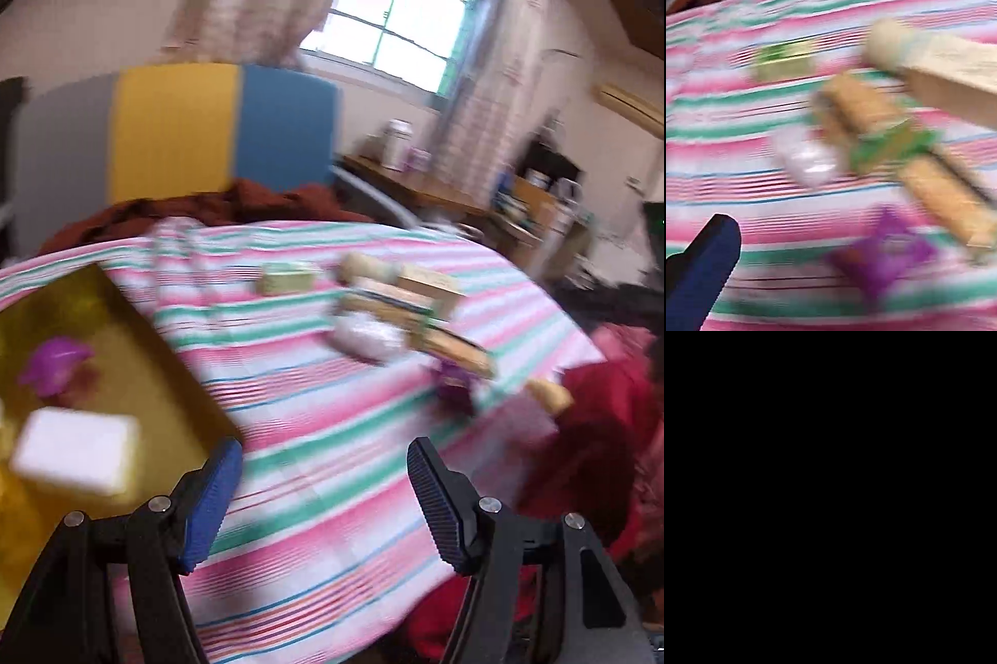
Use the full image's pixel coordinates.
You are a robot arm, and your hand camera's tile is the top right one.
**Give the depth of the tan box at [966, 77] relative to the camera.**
28 centimeters

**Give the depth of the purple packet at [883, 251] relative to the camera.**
23 centimeters

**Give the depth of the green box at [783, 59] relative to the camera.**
36 centimeters

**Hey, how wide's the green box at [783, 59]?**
4 centimeters

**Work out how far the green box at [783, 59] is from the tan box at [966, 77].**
19 centimeters

